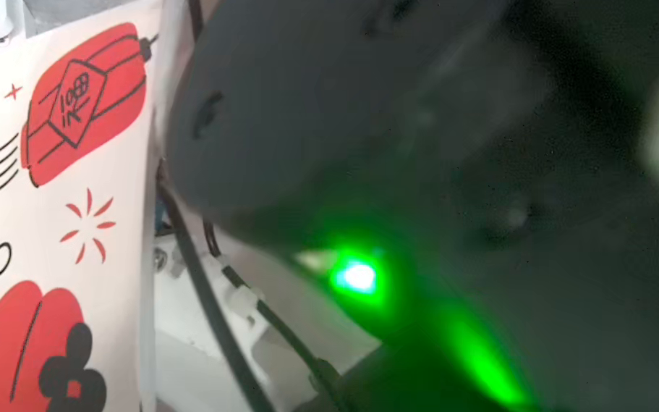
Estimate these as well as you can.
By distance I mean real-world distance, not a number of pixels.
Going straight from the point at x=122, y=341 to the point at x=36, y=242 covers 4.9 centimeters.
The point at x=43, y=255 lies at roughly 13.5 centimeters from the camera.
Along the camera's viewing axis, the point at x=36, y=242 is 13.8 centimeters out.
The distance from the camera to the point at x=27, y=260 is 13.5 centimeters.
